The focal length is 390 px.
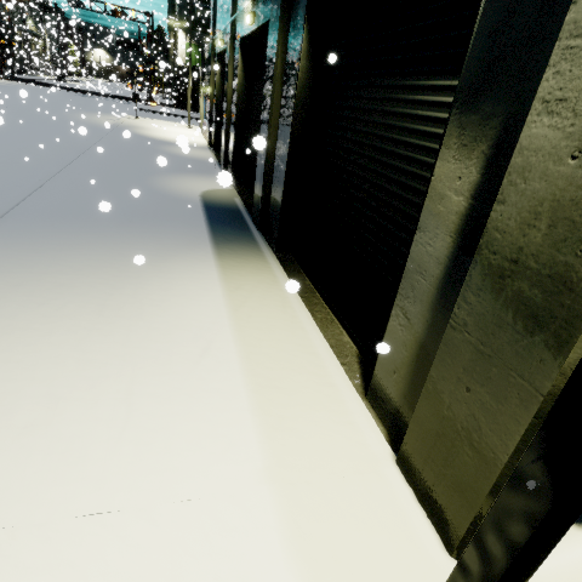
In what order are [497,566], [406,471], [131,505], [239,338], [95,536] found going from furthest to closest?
[239,338] → [406,471] → [131,505] → [95,536] → [497,566]

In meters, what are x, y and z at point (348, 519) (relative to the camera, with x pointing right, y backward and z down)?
(0.45, -2.83, 1.79)

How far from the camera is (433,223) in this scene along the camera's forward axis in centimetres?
340

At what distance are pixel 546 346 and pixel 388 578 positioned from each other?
1880mm

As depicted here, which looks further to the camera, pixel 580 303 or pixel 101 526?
pixel 101 526

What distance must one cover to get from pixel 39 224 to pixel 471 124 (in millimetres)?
7689

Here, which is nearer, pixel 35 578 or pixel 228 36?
pixel 35 578

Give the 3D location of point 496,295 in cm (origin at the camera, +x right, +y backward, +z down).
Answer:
(131, -240, 4)

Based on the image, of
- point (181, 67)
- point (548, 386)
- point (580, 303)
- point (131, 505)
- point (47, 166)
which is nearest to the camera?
point (580, 303)

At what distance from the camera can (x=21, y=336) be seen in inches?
175

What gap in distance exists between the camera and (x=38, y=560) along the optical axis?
2.34 meters

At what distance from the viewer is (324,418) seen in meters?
3.83

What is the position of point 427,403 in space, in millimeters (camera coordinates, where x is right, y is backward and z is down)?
(1112, -3007, 920)

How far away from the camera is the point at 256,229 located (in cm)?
963

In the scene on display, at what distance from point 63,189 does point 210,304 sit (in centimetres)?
683

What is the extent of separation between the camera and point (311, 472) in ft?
10.5

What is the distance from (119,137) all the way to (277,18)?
14.8m

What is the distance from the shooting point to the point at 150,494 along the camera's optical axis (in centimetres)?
286

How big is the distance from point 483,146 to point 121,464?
3.69 meters

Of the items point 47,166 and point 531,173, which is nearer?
point 531,173

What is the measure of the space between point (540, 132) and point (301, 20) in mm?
6506

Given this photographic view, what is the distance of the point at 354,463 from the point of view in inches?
132

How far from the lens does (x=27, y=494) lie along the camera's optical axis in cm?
275
